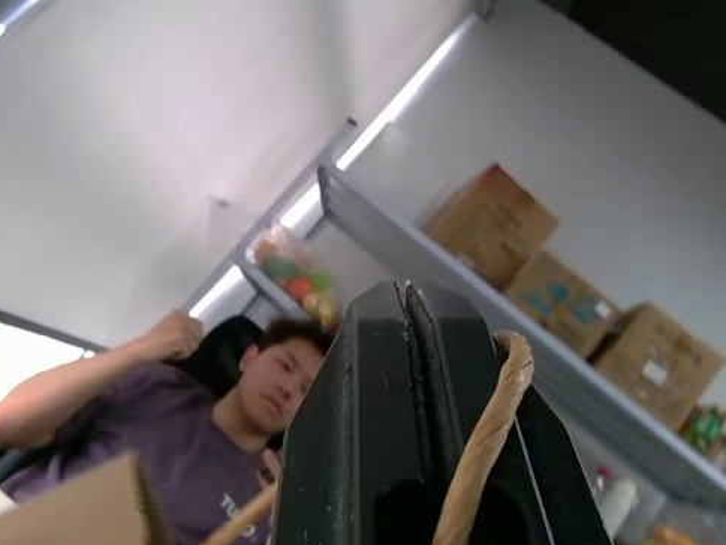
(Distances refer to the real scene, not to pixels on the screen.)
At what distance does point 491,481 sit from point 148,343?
94.8 centimetres

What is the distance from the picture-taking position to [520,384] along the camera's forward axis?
0.069 m

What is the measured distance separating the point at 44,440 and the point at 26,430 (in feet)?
0.123

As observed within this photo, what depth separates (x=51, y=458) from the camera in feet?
3.136

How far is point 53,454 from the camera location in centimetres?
96.3

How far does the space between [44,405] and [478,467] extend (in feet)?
3.389

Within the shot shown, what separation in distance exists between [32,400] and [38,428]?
0.047 metres

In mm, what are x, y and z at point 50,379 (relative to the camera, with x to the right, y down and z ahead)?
(-510, 175, 939)

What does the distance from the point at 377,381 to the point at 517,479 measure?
0.71 inches

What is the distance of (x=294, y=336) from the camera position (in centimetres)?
115.7

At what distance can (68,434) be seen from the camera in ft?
3.130

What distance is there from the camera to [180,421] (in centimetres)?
102.3

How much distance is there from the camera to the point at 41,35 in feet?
3.060

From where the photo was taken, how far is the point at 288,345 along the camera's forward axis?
3.695 ft

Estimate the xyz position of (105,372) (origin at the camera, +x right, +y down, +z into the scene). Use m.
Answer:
(-0.412, 0.159, 0.927)

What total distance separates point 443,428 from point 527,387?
0.51 inches

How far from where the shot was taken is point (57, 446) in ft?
3.142

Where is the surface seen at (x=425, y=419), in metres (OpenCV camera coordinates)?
(0.007, 0.017, 0.067)
